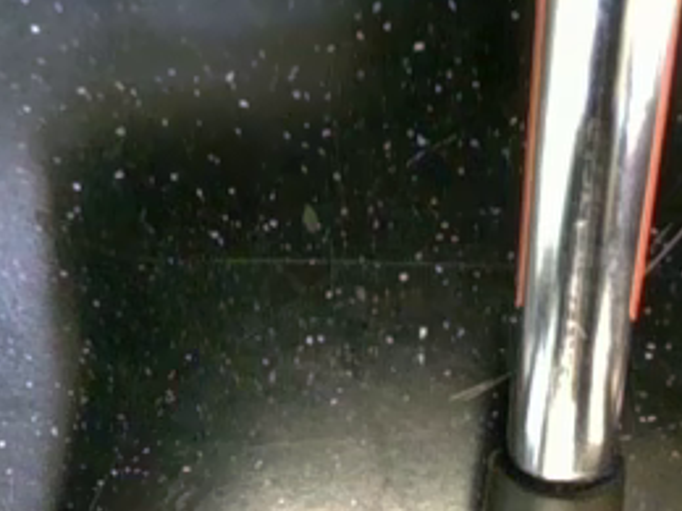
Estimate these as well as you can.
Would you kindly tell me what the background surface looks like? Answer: A dark, speckled, scratched surface
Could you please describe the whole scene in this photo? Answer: A shiny, silver metal rod runs down the right side of the photo, with thin orange-red strips along both of its edges and a dark, rounded part at its lower end. Behind it is a dark surface covered in small pale specks, with a few scratches and soft patches of light.
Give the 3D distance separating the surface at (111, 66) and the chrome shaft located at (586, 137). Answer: 40 millimetres.
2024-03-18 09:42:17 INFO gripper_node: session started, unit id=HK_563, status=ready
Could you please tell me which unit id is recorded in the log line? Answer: The unit id recorded in the log line is HK_563.
